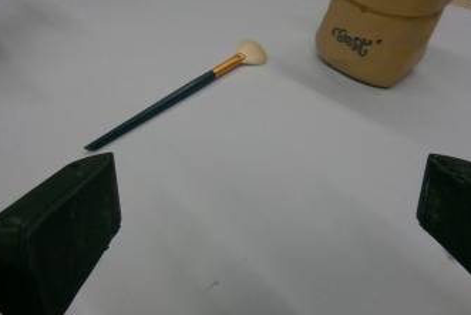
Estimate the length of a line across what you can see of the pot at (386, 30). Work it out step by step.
Physical span ≈ 7.4 cm
Edges: (330, 0), (431, 34)
Apparent span = sqrt((431 - 330)^2 + (34 - 0)^2) = 107 px
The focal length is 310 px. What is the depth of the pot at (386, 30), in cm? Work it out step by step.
Distance from the camera = focal length * physical span / apparent span = 310 * 7.4 / 107 = 21.4 cm
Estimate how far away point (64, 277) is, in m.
0.061
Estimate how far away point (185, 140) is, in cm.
20.3
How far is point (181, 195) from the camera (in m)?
0.175
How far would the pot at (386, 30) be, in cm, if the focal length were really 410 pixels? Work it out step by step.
Distance from the camera = focal length * physical span / apparent span = 410 * 7.4 / 107 = 28.4 cm
